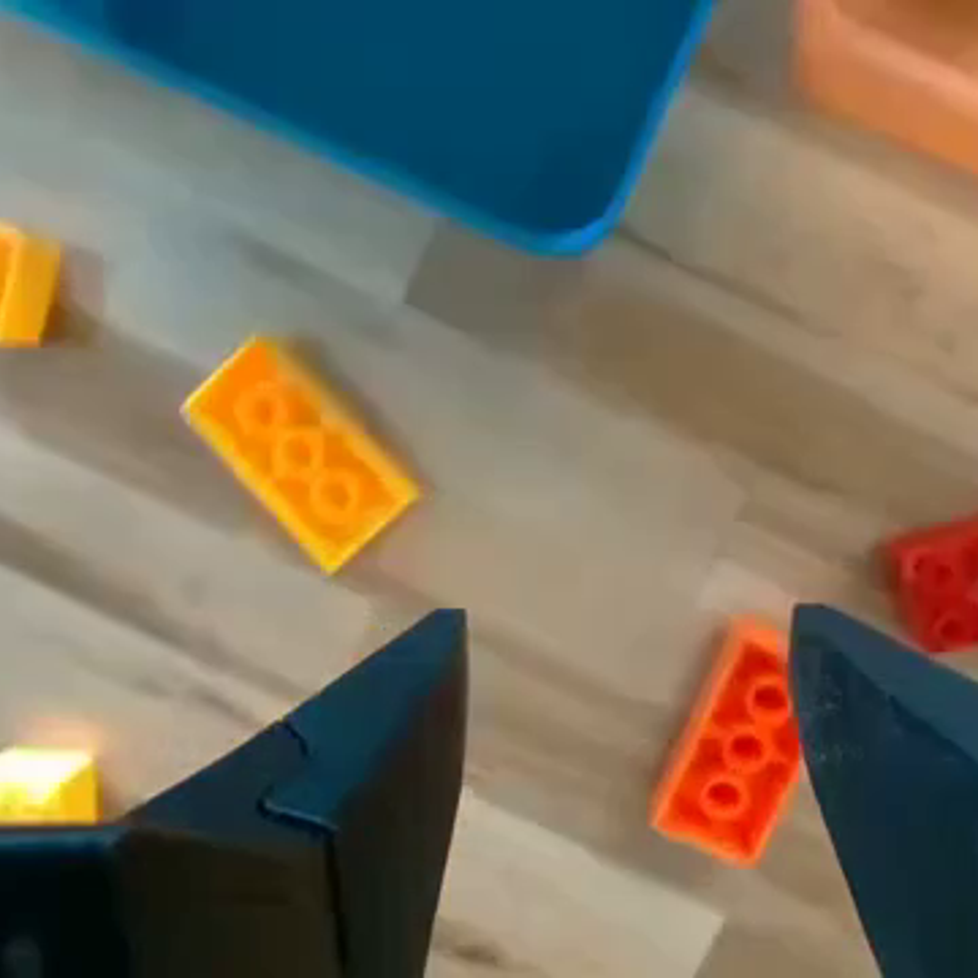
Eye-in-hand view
Is the orange block seen at (737, 740) neither left of the centre nor in the exact middle of the photo?
yes
From which side should air be blown at the orange-yellow block seen at (300, 452) to move it toward the photo's middle, right or left?
left
If the arm must approach the orange block seen at (737, 740) from the side without crossing over the orange-yellow block seen at (300, 452) in the image, should it come from the left or right?
right
Calling sorted(objects, key=lambda o: o.y) on pixel coordinates with y pointing down, which is last, the orange-yellow block seen at (300, 452) or the orange block seen at (737, 740)?
the orange block
